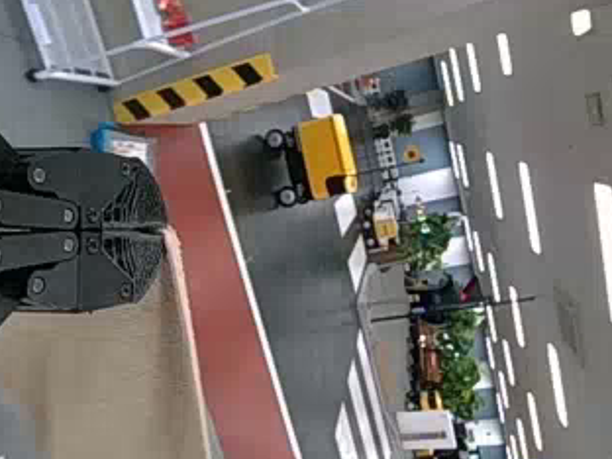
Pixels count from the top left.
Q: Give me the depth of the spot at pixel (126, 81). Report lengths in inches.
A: 75.0 in.
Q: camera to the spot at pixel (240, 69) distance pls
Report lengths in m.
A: 1.790 m.
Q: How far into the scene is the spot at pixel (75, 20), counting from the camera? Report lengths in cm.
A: 173.7 cm.
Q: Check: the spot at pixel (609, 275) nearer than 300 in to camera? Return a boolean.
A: True
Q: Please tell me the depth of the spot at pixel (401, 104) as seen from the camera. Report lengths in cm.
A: 1105.9 cm.
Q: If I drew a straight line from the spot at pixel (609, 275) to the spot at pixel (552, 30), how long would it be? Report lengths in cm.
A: 222.7 cm.
